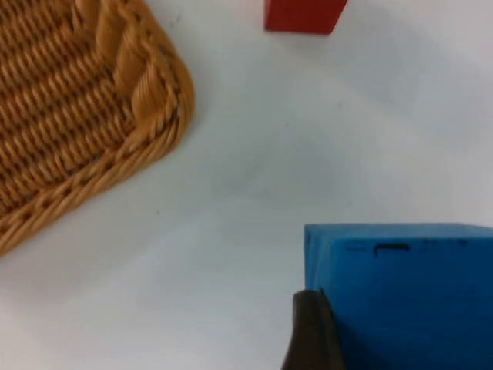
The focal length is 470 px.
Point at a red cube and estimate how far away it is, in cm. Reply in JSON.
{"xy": [304, 15], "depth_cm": 31.5}
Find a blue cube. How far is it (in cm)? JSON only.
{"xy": [401, 293], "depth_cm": 10.3}
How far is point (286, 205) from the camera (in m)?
0.311
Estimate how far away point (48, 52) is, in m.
0.305
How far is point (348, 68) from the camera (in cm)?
33.6
